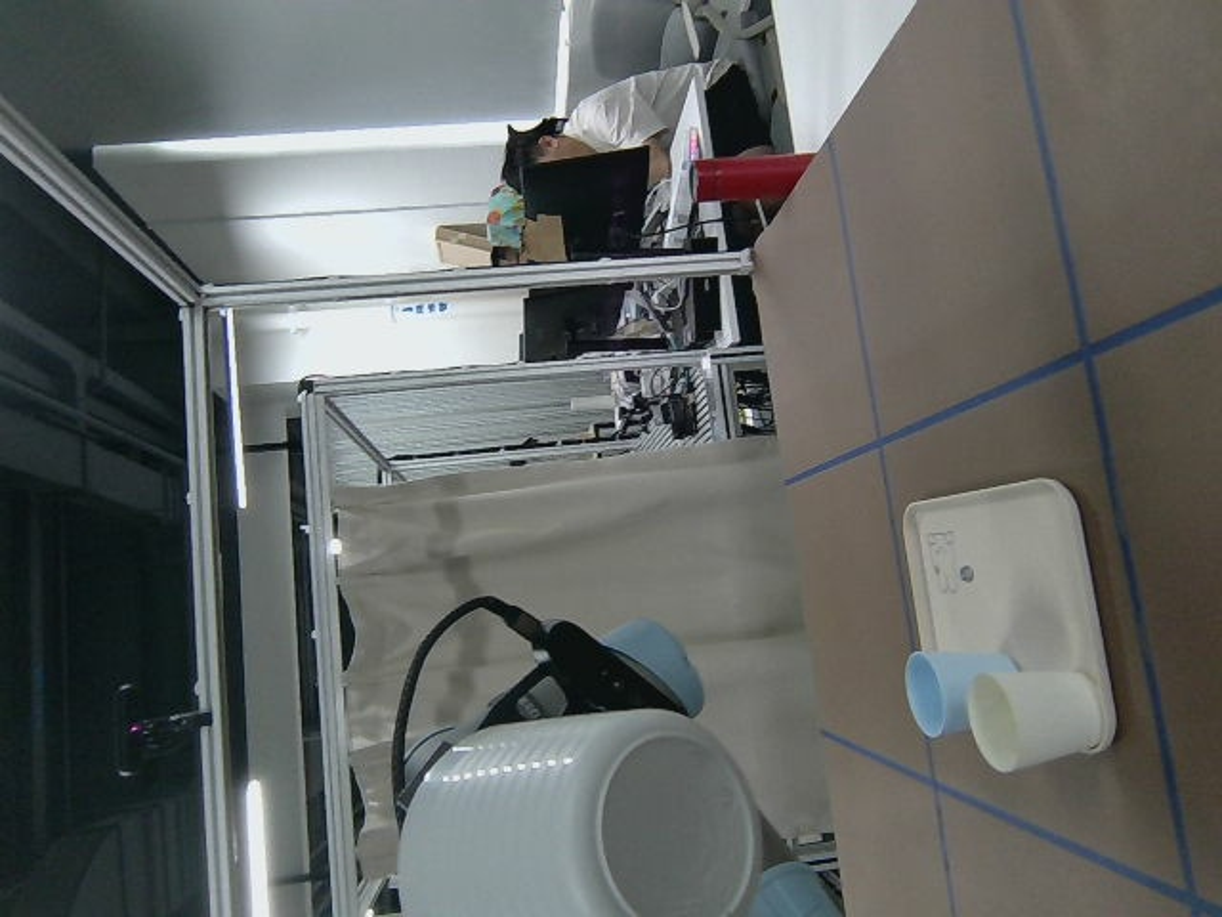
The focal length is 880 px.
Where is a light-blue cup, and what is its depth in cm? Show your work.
Location: (940, 679)
Endpoints: (961, 654), (961, 730)
Apparent size = 730 - 654 = 76 px
True size ≈ 6.6 cm
Distance from the camera = focal length × true size / apparent size = 880 × 6.6 / 76 = 76.4 cm
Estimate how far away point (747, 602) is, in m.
1.996
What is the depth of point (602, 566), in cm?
198.6
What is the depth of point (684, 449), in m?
2.035
